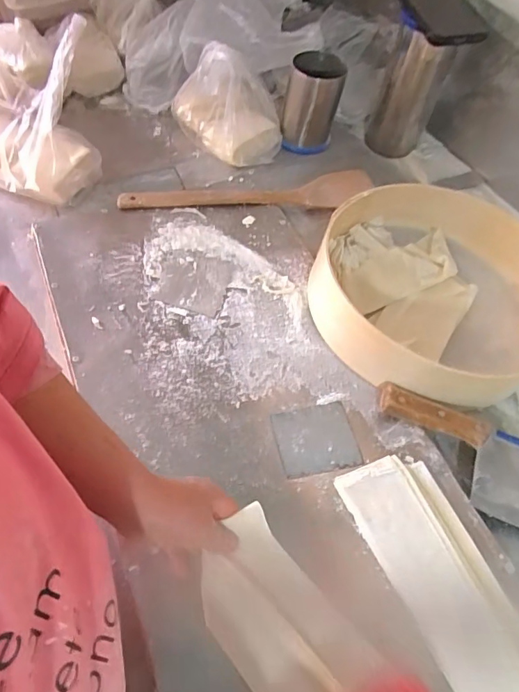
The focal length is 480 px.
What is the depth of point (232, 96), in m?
0.690
